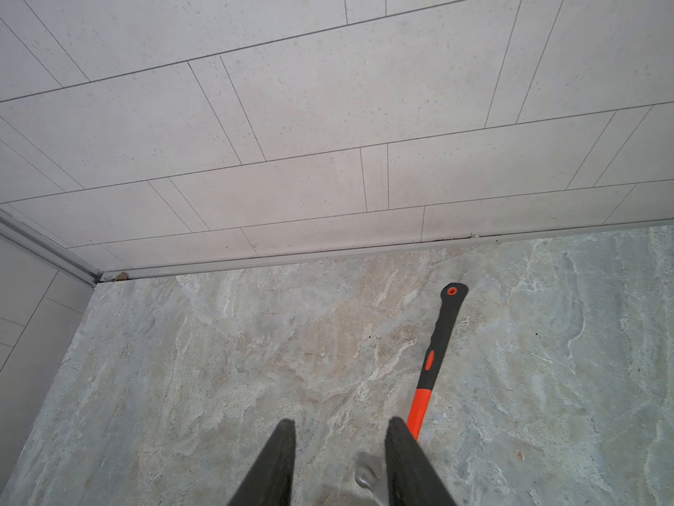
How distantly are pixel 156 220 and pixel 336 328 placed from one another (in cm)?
37.4

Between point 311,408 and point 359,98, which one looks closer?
point 359,98

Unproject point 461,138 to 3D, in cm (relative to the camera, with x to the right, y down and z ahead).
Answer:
(16.5, -14.0, 38.4)

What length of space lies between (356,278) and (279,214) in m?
0.173

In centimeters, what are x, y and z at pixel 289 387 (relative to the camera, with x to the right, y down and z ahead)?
(-7.4, 19.7, 43.4)

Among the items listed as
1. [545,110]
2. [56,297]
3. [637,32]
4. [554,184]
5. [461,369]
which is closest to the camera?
[637,32]

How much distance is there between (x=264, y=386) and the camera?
1.449ft

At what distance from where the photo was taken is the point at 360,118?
0.365 m

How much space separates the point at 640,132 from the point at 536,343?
286 mm

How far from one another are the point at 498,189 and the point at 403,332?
0.258 metres

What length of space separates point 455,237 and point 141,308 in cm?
63.1

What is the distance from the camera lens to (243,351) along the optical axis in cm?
47.7

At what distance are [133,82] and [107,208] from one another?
0.258 m

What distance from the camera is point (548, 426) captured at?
13.94 inches

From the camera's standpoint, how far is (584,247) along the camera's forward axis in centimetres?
47.0

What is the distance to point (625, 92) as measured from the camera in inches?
13.15

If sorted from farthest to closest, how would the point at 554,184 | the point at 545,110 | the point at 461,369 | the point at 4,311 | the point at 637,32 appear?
the point at 4,311 → the point at 554,184 → the point at 461,369 → the point at 545,110 → the point at 637,32

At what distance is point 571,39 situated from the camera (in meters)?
0.296

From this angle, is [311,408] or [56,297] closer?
[311,408]

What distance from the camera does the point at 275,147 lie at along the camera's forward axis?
0.401m

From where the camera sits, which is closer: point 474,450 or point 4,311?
point 474,450

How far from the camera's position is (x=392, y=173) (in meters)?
0.432

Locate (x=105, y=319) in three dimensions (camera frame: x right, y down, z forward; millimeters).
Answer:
(-464, 125, 563)
